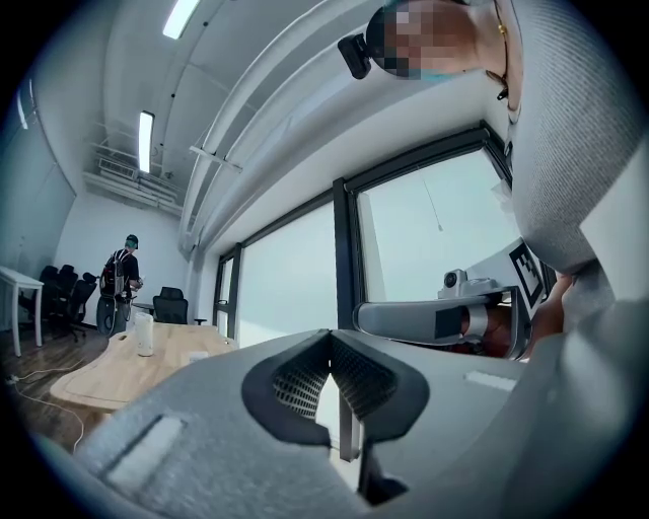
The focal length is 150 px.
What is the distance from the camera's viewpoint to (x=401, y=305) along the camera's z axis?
100 mm

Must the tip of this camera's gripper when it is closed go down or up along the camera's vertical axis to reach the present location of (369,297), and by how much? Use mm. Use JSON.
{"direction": "down", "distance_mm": 152}

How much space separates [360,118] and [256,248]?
1.63 metres

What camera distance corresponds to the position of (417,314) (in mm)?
93

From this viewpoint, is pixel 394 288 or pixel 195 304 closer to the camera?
pixel 394 288

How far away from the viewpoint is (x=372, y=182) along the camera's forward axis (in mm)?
833

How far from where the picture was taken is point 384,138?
647 mm

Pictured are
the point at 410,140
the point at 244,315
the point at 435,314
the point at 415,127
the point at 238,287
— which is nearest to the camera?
the point at 435,314

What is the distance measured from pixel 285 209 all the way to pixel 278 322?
964mm

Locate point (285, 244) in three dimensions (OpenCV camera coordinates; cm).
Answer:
(-37.9, -9.7, 133.2)

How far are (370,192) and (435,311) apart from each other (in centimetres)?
93.3

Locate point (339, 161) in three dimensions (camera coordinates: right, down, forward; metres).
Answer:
(0.066, -0.549, 0.808)

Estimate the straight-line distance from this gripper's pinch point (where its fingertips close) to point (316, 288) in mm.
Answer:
908

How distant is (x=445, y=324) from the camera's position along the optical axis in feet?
0.27

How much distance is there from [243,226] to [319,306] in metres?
1.20

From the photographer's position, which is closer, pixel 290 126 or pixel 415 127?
pixel 415 127

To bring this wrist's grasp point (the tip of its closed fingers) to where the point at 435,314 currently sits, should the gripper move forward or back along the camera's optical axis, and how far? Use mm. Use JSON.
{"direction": "back", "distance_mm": 22}

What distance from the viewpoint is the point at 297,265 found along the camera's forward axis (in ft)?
3.84

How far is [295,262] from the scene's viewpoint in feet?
3.91

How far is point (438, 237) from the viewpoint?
2.014 ft

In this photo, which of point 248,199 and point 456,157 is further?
point 248,199

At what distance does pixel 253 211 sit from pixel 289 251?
491 millimetres

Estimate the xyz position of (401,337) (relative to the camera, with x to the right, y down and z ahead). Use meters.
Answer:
(0.051, 0.057, 0.094)

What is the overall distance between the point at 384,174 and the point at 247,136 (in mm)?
889

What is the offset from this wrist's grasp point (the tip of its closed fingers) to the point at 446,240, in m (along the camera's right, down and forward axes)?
(0.529, -0.121, 0.479)

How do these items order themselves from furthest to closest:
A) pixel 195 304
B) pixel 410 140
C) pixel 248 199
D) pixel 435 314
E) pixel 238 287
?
pixel 195 304 → pixel 238 287 → pixel 248 199 → pixel 410 140 → pixel 435 314

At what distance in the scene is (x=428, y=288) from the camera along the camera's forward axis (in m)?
0.60
